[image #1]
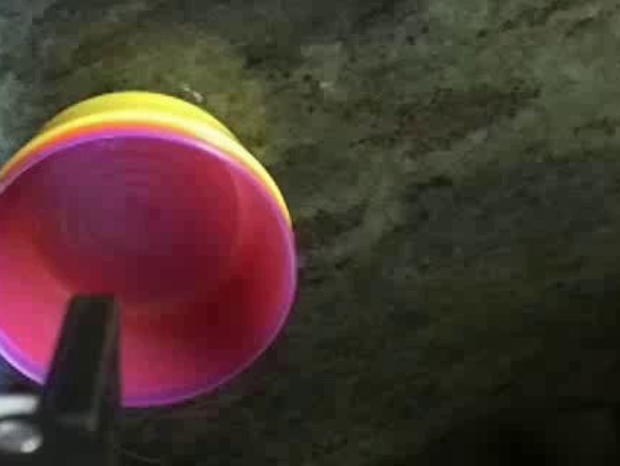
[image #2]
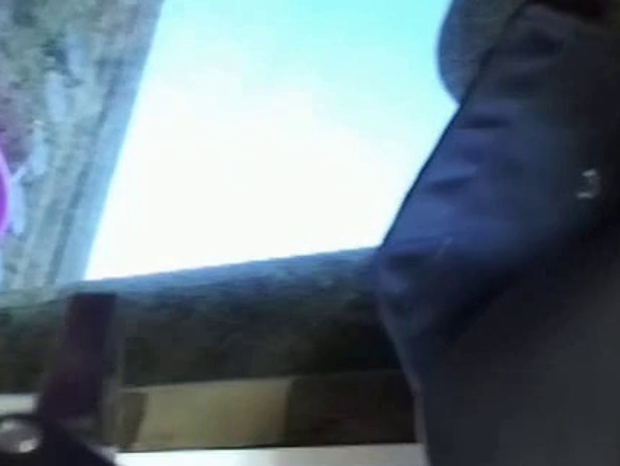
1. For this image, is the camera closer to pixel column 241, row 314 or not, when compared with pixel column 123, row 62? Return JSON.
{"answer": false}
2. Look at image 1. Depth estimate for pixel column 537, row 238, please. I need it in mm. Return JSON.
{"answer_mm": 476}
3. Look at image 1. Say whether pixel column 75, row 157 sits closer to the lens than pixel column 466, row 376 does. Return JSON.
{"answer": true}
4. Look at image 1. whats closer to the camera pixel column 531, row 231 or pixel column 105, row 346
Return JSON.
{"answer": "pixel column 105, row 346"}
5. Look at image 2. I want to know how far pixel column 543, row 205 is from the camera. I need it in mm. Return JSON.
{"answer_mm": 509}
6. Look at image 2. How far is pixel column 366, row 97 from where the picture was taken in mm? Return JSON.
{"answer_mm": 486}
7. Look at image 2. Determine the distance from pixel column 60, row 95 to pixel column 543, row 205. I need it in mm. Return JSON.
{"answer_mm": 233}
